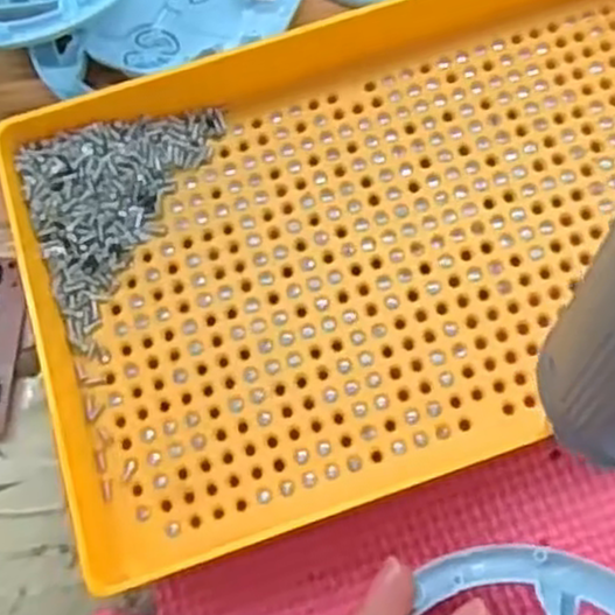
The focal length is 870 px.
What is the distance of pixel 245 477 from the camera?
0.27 metres

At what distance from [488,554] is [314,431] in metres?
0.06

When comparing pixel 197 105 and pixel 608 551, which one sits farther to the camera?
pixel 197 105

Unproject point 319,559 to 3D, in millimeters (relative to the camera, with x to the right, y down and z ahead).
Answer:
(3, 73, 267)

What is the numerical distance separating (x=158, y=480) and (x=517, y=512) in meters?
0.11

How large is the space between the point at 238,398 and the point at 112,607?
0.07 meters

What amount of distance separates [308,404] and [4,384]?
10.1 cm

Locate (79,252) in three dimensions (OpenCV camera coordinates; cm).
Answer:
(-7.4, -1.8, 28.0)

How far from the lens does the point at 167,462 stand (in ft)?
0.88

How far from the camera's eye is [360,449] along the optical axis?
0.869 ft

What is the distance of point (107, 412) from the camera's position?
0.27 m

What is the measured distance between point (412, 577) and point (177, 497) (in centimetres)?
7.1

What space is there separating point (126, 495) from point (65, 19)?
0.16m

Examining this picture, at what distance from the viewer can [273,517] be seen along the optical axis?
262 millimetres

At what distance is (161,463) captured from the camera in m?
0.27

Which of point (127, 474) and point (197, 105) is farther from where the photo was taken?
point (197, 105)

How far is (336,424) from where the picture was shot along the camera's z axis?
0.877ft

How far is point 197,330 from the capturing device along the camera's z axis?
0.28 meters

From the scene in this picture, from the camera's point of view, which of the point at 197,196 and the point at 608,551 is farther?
the point at 197,196

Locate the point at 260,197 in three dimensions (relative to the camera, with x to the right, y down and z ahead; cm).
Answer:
(-1.6, -3.8, 29.1)

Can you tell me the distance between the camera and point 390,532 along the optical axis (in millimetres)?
268
